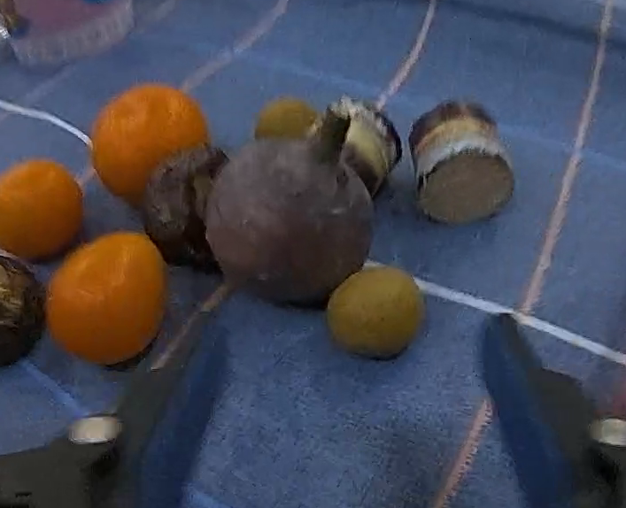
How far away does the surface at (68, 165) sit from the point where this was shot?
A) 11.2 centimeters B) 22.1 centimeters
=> B
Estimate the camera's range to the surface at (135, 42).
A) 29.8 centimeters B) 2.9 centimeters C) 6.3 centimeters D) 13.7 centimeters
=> A
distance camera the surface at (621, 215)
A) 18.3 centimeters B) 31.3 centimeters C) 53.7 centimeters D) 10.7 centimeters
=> A
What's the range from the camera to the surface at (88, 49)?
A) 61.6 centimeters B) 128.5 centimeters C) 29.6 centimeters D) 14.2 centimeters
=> C
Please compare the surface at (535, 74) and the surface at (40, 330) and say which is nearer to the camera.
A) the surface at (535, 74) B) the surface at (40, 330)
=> B
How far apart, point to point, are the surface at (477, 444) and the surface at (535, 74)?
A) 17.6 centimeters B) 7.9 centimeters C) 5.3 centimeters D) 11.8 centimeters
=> A
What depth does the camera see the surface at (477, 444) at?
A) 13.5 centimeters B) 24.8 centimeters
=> A
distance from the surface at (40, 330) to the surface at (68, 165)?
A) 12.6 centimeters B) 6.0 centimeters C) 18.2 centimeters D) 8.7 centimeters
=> D
